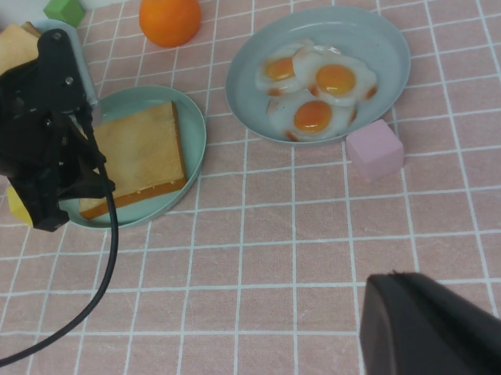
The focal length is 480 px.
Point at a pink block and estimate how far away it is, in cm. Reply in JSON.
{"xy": [373, 143], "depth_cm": 40.9}
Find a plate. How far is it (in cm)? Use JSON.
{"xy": [347, 28], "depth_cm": 53.2}
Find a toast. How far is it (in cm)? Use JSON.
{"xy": [137, 139], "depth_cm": 50.8}
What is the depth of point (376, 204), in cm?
41.6
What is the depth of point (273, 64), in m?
0.53
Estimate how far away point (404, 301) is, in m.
0.10
